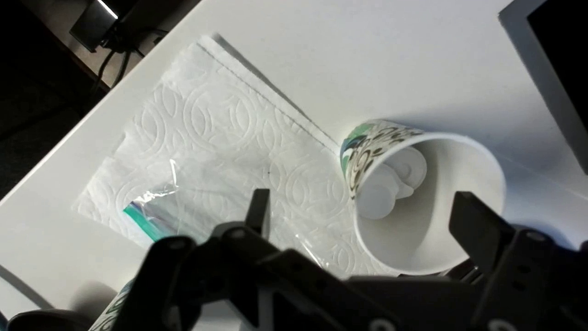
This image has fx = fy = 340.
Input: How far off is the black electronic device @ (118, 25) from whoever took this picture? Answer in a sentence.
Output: From where the picture was taken, the black electronic device @ (118, 25) is about 1041 mm away.
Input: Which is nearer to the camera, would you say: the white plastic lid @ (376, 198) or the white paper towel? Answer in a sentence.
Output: In this photo, of the white plastic lid @ (376, 198) and the white paper towel, the one closer to the camera is the white plastic lid.
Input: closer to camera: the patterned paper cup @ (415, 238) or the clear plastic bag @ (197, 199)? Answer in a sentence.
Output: Of the patterned paper cup @ (415, 238) and the clear plastic bag @ (197, 199), nearest the camera position is the patterned paper cup.
